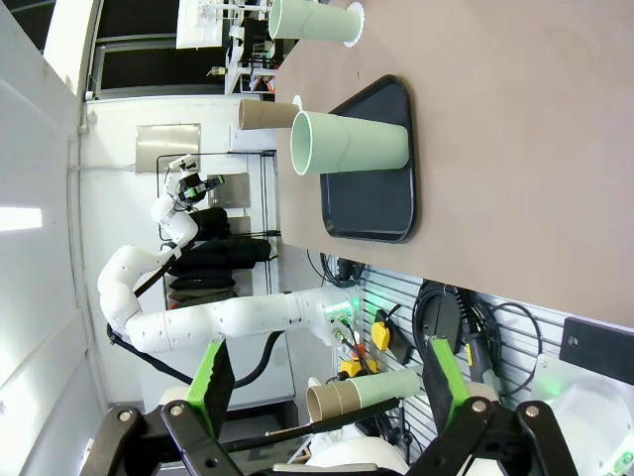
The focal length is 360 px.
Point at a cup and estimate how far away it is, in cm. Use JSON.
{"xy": [329, 143], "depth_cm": 44.1}
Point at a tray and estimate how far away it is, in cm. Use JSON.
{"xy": [367, 205], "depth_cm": 63.7}
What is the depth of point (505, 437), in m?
0.09
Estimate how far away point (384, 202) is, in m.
0.58
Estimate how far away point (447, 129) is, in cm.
42.2
